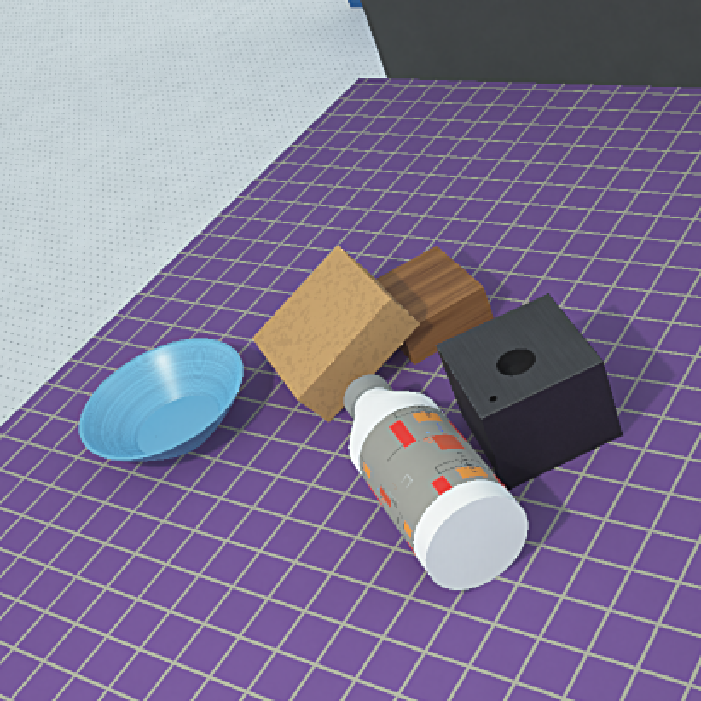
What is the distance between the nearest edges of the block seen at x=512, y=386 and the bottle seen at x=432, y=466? Approximately 0.8 cm
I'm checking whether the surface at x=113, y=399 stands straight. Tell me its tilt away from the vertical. Approximately 42 degrees
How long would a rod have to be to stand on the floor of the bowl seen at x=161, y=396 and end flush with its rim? Approximately 2.8 cm
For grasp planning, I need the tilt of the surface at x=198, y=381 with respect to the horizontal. Approximately 43 degrees
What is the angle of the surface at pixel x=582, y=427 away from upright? Approximately 0 degrees
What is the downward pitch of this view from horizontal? Approximately 36 degrees
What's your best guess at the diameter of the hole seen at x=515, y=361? Approximately 2.3 cm
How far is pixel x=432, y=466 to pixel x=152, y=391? Approximately 28.4 cm
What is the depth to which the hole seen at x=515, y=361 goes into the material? Approximately 1.1 cm
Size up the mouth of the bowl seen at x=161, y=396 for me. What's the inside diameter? Approximately 11.0 cm
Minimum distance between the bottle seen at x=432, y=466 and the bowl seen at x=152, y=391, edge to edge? Approximately 8.1 cm
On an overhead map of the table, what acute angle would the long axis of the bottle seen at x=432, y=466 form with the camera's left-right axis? Approximately 67 degrees
